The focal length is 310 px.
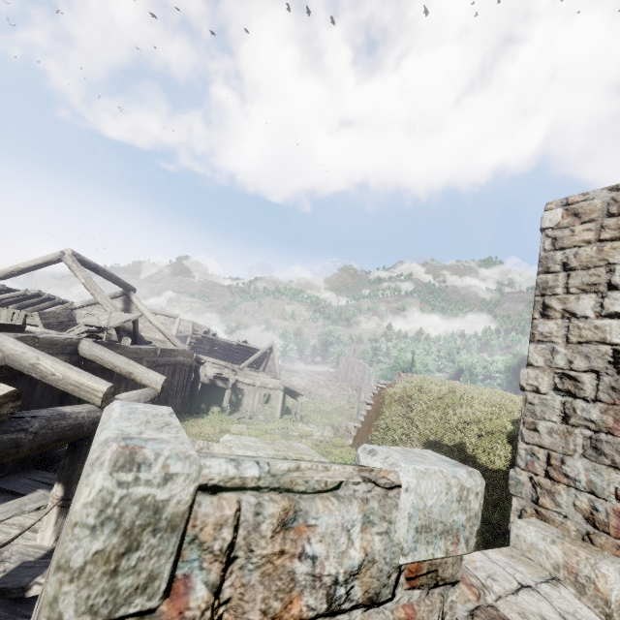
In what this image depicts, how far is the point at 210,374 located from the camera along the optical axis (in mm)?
21828

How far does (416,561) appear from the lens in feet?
3.35

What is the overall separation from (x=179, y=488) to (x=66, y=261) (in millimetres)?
15935

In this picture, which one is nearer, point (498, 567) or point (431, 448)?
point (498, 567)

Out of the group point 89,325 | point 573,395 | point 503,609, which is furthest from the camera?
point 89,325

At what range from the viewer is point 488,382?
167 feet

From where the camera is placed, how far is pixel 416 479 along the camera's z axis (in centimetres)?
104

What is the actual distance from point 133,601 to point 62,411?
564 centimetres

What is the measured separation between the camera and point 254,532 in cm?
76

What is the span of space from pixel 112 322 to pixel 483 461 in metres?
12.4

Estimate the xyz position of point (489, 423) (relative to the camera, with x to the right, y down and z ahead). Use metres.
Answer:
(5.41, 3.43, 9.34)

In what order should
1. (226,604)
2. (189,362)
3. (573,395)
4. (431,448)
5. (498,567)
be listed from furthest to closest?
(189,362), (431,448), (573,395), (498,567), (226,604)

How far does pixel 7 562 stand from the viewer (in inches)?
180

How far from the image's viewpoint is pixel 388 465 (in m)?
1.10

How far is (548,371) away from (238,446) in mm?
4131

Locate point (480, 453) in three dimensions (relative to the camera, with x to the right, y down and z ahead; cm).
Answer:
(485, 411, 885)

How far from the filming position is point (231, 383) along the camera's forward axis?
23.1m

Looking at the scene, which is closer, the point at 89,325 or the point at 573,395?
the point at 573,395

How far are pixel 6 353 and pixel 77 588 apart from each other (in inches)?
283

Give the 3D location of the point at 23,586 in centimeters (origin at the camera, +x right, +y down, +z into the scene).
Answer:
(-366, 354, 396)

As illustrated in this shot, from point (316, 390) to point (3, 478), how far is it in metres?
39.5

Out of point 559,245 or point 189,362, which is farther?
point 189,362

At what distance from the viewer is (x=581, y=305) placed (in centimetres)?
392
